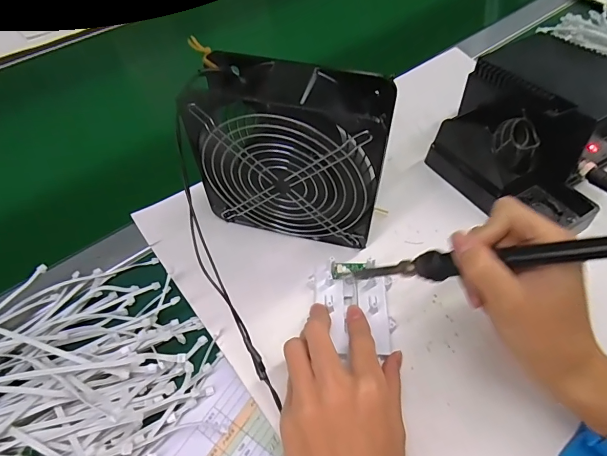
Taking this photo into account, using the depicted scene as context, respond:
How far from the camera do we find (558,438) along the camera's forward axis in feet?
0.901

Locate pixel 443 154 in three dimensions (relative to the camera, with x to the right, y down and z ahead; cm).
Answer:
(14.5, -7.5, 42.1)

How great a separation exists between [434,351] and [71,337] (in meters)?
0.284

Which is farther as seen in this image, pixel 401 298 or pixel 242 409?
pixel 401 298

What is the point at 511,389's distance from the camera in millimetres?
296

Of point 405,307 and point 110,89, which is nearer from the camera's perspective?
point 405,307

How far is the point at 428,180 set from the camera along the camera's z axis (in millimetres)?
432

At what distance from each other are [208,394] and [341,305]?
0.122 meters

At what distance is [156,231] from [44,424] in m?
0.178

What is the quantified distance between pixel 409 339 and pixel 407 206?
143mm

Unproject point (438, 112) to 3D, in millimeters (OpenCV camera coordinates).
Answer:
(168, -143, 509)

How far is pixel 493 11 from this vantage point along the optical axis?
4.282 ft

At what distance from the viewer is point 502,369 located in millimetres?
305

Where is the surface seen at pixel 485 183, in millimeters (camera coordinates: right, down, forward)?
(174, -42, 390)

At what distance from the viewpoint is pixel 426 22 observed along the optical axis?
1497 mm

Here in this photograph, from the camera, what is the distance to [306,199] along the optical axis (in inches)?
13.11

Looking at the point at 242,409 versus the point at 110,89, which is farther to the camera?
the point at 110,89

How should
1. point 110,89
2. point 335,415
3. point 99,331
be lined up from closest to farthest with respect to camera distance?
point 335,415
point 99,331
point 110,89

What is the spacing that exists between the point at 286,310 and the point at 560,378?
0.196m

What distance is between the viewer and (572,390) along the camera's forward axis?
24.7 cm

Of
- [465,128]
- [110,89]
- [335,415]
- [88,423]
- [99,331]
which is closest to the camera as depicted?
[335,415]

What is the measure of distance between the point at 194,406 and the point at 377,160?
22.0 centimetres

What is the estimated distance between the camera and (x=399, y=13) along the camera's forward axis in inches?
60.59
